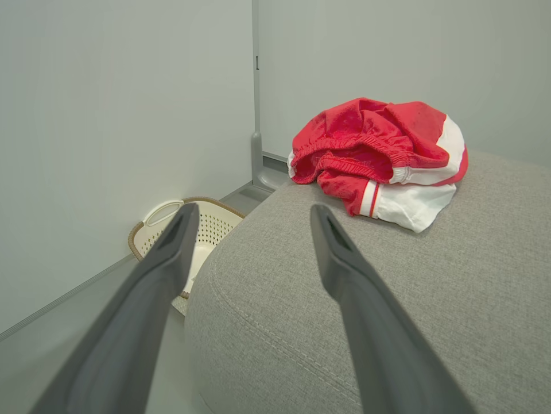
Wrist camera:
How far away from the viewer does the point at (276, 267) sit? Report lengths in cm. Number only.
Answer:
29.2
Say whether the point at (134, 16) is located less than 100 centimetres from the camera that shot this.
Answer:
yes
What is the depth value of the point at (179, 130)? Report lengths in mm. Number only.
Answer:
631
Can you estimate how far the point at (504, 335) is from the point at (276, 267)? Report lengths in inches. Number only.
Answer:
7.6
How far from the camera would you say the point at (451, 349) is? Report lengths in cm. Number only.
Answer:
22.9
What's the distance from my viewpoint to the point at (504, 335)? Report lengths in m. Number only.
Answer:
0.233
